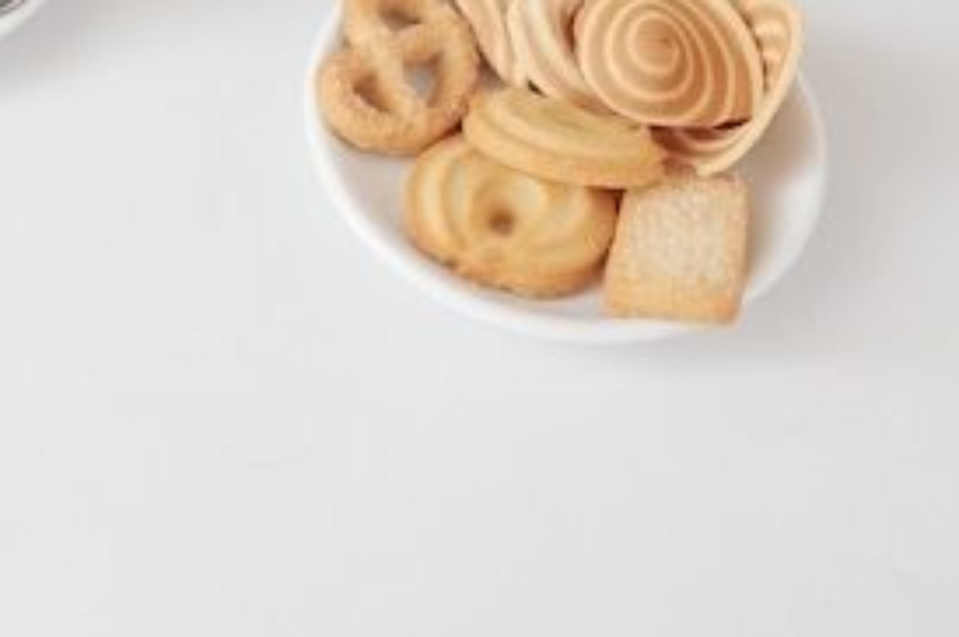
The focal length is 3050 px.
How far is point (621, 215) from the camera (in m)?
0.707
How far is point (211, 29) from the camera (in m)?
0.773
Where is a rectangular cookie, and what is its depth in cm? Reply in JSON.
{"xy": [680, 250], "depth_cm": 69.6}
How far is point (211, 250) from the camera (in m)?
0.730
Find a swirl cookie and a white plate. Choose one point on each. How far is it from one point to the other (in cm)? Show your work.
Swirl cookie: pixel (505, 222), depth: about 71.3 cm
White plate: pixel (582, 313), depth: about 70.1 cm
Offset in the image plane: about 2.6 cm
Depth offset = 71.3 - 70.1 = 1.2 cm
Distance = sqrt(offset in the image plane^2 + depth offset^2) = sqrt(2.6^2 + 1.2^2) = 2.9 cm
